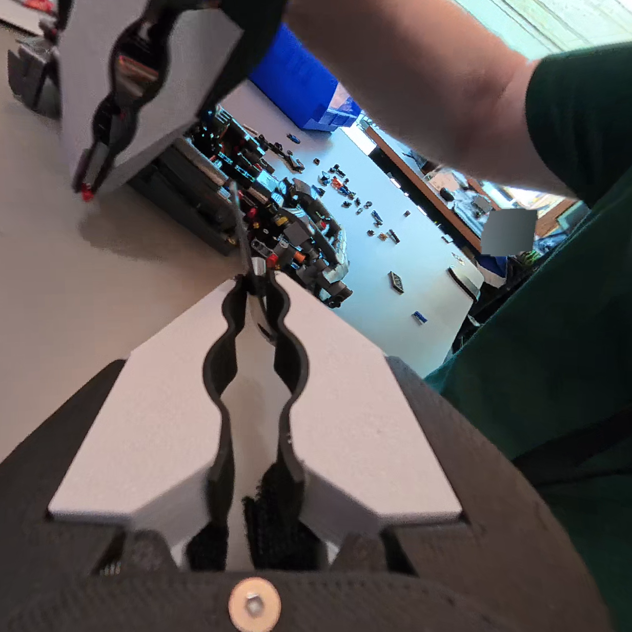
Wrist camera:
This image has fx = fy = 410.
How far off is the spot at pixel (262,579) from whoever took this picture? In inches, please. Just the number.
2.0
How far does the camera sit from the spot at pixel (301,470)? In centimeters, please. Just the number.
7.0
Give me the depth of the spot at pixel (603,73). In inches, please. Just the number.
12.4
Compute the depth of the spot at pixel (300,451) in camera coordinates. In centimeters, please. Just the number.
7.3
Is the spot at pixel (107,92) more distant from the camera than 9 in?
no
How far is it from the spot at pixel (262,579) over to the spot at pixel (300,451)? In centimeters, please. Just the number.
2.4
